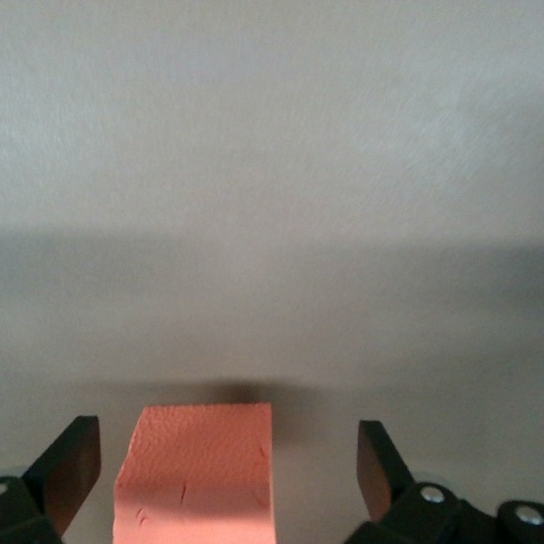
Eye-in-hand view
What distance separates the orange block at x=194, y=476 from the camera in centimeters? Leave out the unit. 15.0
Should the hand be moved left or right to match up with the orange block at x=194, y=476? left
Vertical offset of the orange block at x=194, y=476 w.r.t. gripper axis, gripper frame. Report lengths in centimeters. 0.5 down
